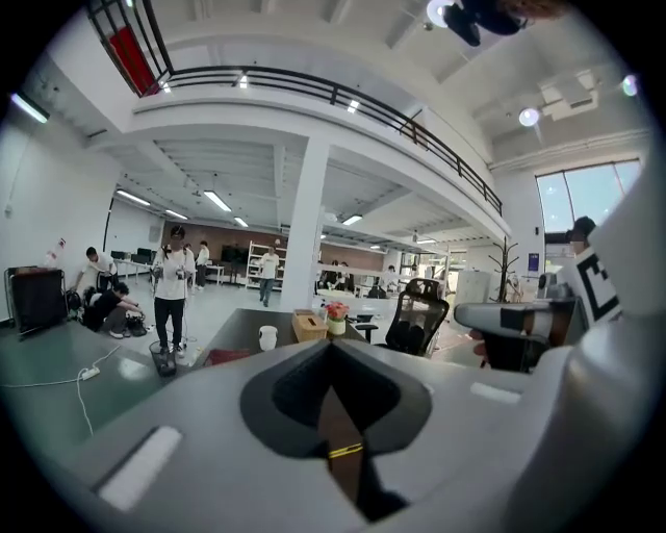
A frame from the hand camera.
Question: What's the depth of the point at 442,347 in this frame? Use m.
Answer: The point at 442,347 sits about 2.315 m away.

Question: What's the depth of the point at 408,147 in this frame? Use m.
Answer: The point at 408,147 sits about 1.413 m away.

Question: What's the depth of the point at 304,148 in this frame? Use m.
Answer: The point at 304,148 sits about 1.335 m away.

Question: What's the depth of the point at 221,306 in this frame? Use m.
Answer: The point at 221,306 sits about 3.146 m away.

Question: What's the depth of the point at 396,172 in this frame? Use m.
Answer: The point at 396,172 sits about 1.510 m away.

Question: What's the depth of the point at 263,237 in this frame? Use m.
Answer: The point at 263,237 sits about 4.706 m away.

